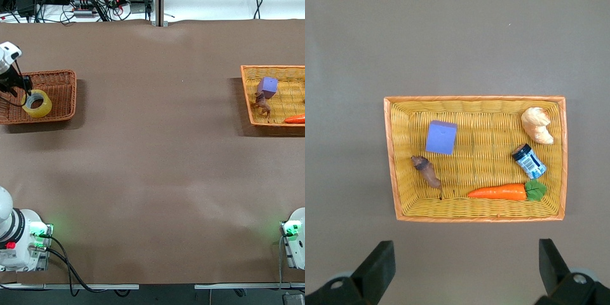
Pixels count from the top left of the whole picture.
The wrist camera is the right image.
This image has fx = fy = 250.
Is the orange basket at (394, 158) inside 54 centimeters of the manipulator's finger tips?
Yep.
